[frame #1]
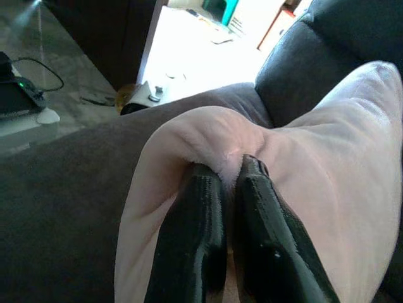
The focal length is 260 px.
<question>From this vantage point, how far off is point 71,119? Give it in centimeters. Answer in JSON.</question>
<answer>{"value_cm": 98.4}</answer>
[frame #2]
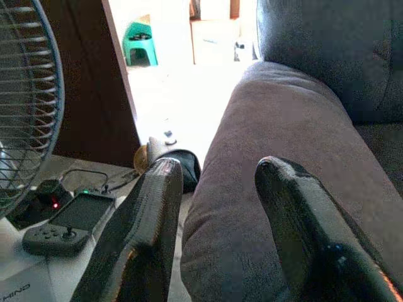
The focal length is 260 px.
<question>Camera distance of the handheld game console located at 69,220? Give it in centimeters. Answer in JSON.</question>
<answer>{"value_cm": 45.1}</answer>
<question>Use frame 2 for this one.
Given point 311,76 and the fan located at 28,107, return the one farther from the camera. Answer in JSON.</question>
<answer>{"value": "point 311,76"}</answer>
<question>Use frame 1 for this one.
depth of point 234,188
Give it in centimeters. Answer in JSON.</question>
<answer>{"value_cm": 7.9}</answer>
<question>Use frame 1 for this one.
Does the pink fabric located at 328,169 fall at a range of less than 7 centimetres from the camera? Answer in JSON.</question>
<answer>{"value": false}</answer>
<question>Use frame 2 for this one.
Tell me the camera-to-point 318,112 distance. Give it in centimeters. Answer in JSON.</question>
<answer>{"value_cm": 41.0}</answer>
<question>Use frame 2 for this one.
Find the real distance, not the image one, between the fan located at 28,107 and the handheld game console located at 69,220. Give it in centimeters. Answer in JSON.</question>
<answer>{"value_cm": 27.0}</answer>
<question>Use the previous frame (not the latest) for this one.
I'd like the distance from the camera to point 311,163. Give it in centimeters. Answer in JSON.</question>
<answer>{"value_cm": 12.7}</answer>
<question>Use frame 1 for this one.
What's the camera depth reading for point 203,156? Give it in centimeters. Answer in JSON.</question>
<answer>{"value_cm": 8.5}</answer>
